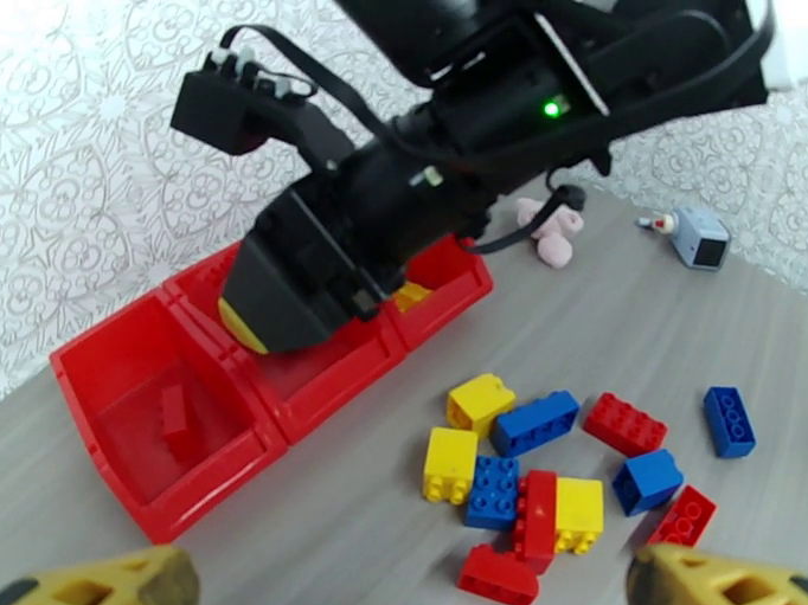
If the gripper sweeps from the far left of the camera view to the far right, does it pass the blue lego at (x=651, y=478) before or after passing its current position?
1) before 2) after
2
If one person said the yellow brick at (x=453, y=448) is left of the blue lego at (x=651, y=478) and another said the blue lego at (x=651, y=478) is left of the yellow brick at (x=453, y=448), which claim would be wrong, the second claim or the first claim?
1) the second claim 2) the first claim
1
Turned a quarter turn counterclockwise, would the blue brick at (x=726, y=413) sit above the yellow brick at (x=453, y=448) in the picture?
1) no 2) yes
2
